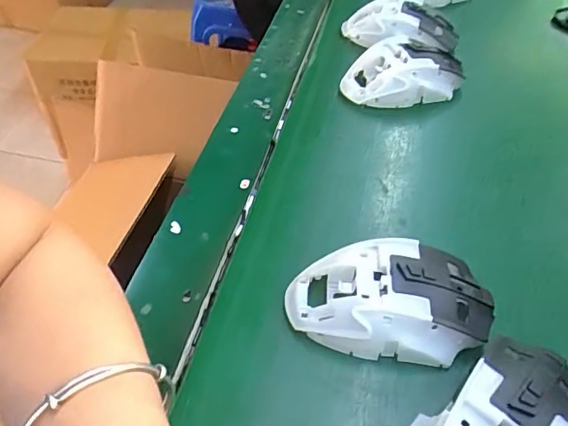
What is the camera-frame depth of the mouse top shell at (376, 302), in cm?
29.4
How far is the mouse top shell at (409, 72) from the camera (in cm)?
46.1
